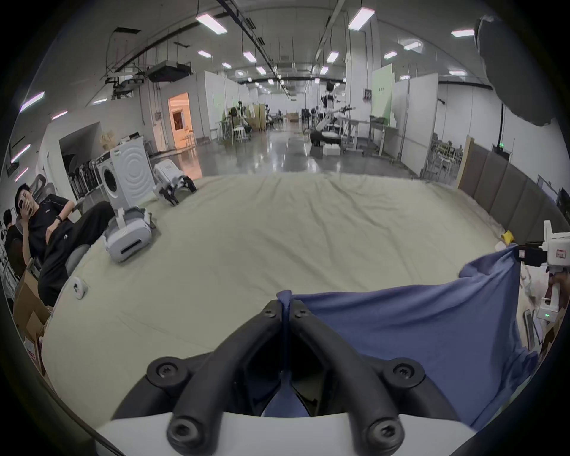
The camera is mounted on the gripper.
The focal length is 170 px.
Query: farther from camera: pixel (x=227, y=275) than pixel (x=284, y=169)? Reply YES or NO.
Result: NO
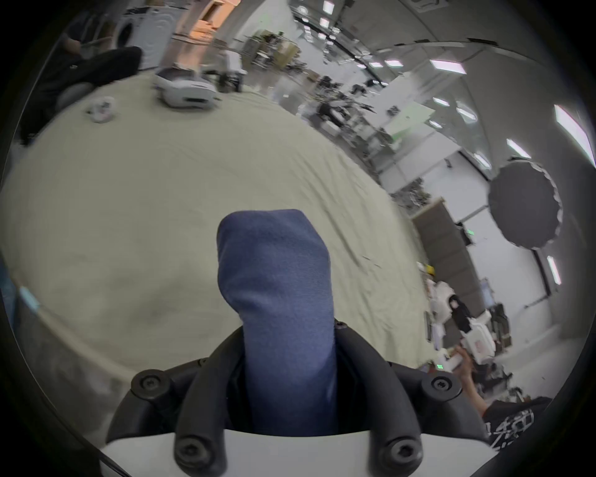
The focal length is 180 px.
Query: farther from camera: pixel (x=363, y=202) than pixel (x=284, y=133)? Reply YES or NO.
Result: YES
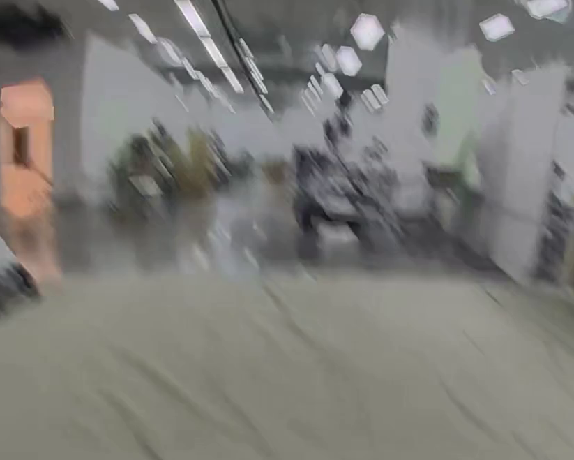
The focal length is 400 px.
Query: farther from camera: pixel (x=563, y=346) than pixel (x=379, y=424)? Reply YES or NO.
Result: YES
